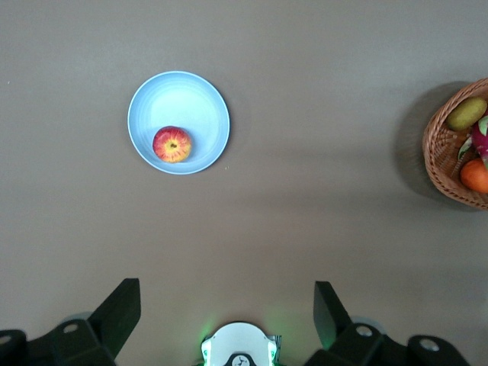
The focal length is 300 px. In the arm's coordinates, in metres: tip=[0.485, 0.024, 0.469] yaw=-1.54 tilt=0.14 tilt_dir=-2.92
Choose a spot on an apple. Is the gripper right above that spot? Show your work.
Apple: pixel (171, 142)
Spot straight below the gripper: (235, 164)
Gap right in the picture ≈ -0.115 m
Gap up in the picture ≈ 0.055 m
Picture right, in the arm's axes = (cos(yaw), sin(yaw)) = (cos(-1.54), sin(-1.54)) = (0.031, -1.000)
Picture up, in the arm's axes = (-sin(yaw), cos(yaw)) = (1.000, 0.031)
Move = gap right × picture right + gap up × picture up = -0.115 × (0.031, -1.000) + 0.055 × (1.000, 0.031) = (0.051, 0.117) m
New position = tip + move = (0.485, 0.024) + (0.051, 0.117) = (0.536, 0.141) m
Length of the move = √(0.051² + 0.117²) = 0.128 m
Lined up (within 0.02 m)? 0.128 ≥ 0.02, so no
